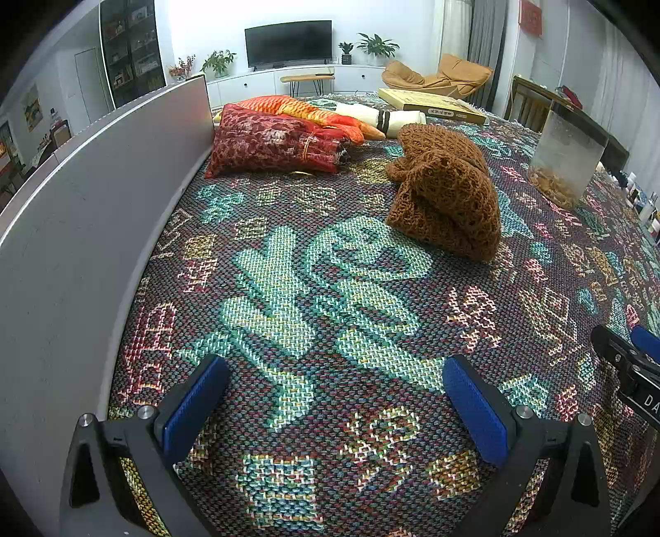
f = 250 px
camera to the desk located at column 330, row 322 distance pls
If something is missing from the image, reply "NOT_FOUND". 12 cm
The point at column 423, row 148 or the point at column 162, row 218, which one's closer? The point at column 423, row 148
